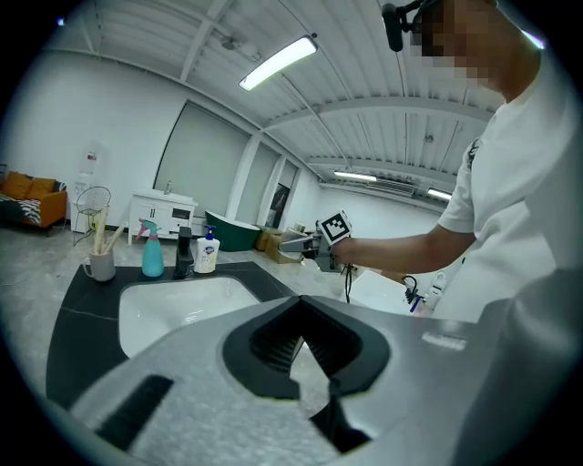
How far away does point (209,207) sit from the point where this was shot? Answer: Approximately 2702 mm
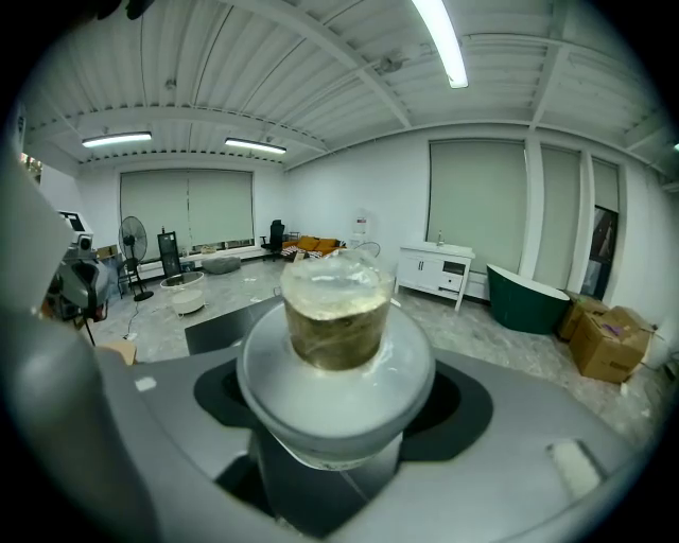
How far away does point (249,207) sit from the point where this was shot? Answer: Approximately 4243 mm
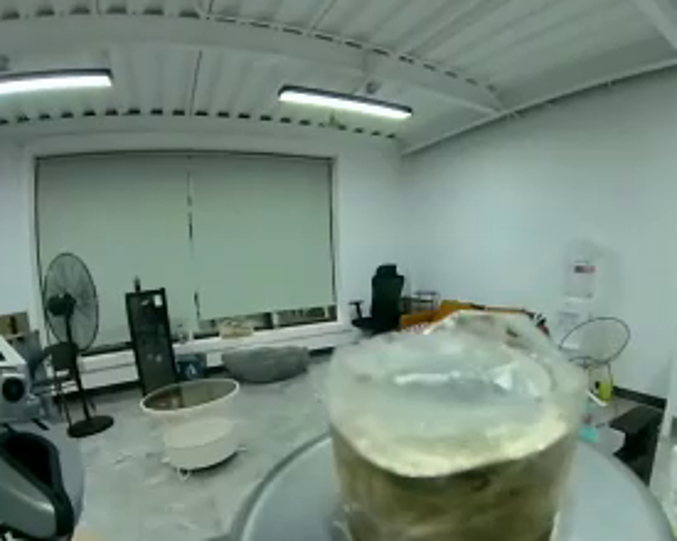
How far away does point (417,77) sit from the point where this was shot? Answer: Approximately 3206 mm
